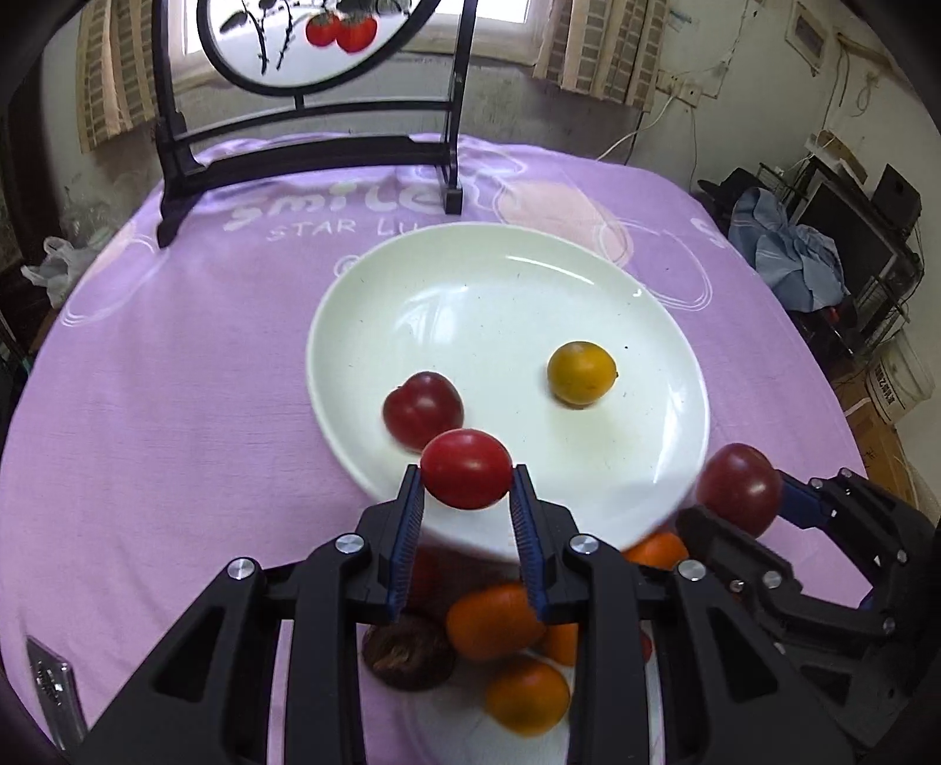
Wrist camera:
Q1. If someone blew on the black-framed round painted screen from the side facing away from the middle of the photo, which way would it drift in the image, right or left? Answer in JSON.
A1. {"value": "right"}

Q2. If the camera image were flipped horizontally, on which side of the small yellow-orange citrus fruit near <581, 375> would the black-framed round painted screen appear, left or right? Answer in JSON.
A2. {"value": "right"}

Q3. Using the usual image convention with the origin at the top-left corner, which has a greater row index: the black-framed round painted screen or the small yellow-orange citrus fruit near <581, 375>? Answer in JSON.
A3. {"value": "the small yellow-orange citrus fruit"}

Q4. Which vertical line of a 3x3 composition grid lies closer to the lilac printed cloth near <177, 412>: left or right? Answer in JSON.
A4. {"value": "left"}

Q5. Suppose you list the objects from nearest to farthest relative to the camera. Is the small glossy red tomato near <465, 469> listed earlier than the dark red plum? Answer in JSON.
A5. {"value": "yes"}

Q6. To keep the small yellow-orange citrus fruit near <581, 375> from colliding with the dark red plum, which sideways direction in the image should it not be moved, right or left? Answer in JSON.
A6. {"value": "left"}

